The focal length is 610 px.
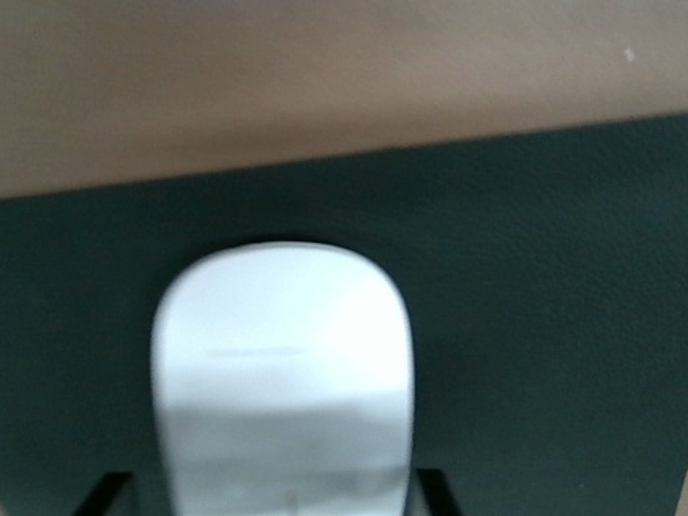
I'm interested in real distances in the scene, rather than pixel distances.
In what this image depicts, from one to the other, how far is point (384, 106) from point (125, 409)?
0.341 feet

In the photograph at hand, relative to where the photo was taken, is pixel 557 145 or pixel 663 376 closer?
pixel 557 145

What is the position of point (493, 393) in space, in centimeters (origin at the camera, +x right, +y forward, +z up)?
(4.2, 17.3, -3.8)

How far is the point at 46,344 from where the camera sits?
149 millimetres

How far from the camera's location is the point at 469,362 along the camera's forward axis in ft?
0.548

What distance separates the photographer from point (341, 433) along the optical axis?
0.502 feet

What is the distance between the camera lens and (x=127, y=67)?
0.399ft

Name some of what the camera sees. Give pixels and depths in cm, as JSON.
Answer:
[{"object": "mouse", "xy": [281, 406], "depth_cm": 14.7}]

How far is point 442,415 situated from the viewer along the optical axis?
0.175 meters

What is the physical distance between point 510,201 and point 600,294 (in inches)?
1.53

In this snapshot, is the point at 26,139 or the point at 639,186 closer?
the point at 26,139

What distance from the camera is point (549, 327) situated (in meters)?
0.164

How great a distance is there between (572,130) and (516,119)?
1.3 centimetres

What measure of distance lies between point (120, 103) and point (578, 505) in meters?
0.183

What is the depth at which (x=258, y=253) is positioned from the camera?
0.138 m

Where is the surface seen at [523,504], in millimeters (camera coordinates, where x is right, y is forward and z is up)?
(57, 197, -79)

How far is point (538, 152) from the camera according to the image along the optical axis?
14.1 cm

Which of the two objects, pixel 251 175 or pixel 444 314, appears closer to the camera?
pixel 251 175
